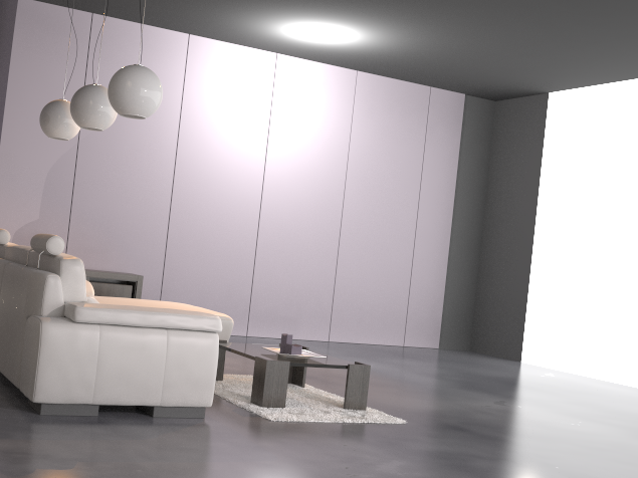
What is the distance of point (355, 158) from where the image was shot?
389 inches

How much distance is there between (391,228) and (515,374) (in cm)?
230

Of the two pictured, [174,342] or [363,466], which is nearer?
[363,466]

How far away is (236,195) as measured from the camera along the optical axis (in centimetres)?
918

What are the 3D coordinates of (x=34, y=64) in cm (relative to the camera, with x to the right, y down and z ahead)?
(-265, -163, 811)

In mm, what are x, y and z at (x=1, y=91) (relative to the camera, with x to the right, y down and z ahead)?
(-912, -424, 2496)

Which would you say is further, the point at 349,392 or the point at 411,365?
the point at 411,365

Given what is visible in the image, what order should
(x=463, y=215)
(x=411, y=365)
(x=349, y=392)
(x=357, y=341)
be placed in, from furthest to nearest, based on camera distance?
(x=463, y=215) > (x=357, y=341) > (x=411, y=365) > (x=349, y=392)

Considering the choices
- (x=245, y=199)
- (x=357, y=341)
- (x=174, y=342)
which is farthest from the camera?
(x=357, y=341)

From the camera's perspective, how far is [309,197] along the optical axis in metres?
9.62

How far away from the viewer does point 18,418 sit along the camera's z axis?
400 cm

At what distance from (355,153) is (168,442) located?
6.36 meters

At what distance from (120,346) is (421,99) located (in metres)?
6.74

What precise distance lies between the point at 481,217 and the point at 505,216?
381 millimetres

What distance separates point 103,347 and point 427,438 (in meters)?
1.77

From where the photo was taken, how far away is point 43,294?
4261 mm

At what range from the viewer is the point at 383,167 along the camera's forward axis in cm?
1008

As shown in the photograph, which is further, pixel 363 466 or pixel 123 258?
pixel 123 258

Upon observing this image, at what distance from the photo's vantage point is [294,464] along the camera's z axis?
12.4 ft

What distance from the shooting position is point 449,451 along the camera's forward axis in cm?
448

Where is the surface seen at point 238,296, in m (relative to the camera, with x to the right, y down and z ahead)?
(-0.84, 0.60, 9.23)

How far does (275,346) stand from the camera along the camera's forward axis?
5.91m

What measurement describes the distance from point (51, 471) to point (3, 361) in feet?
5.67
